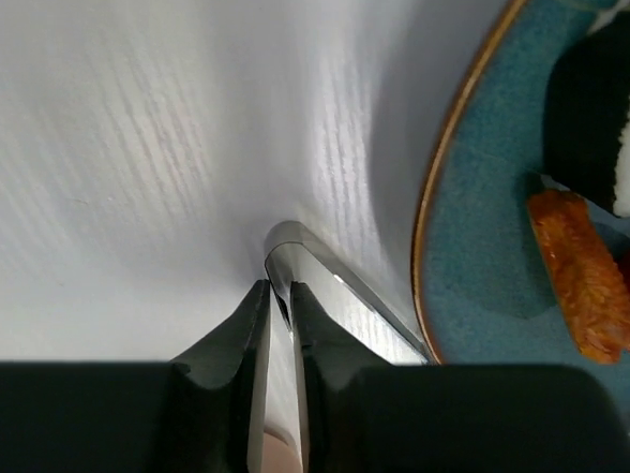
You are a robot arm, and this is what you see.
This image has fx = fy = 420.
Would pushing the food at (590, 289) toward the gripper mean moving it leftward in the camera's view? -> yes
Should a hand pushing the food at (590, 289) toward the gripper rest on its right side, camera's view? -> yes
